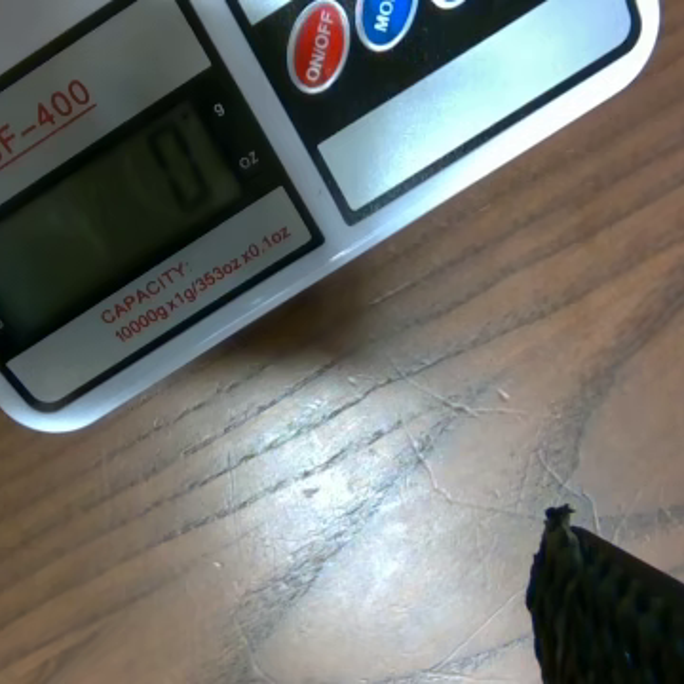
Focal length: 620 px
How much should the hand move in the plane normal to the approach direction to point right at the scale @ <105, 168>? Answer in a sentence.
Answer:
It's 2.6 centimetres left and 5.1 centimetres up.
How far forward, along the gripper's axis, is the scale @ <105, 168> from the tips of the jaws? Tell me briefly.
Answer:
About 4.5 centimetres.
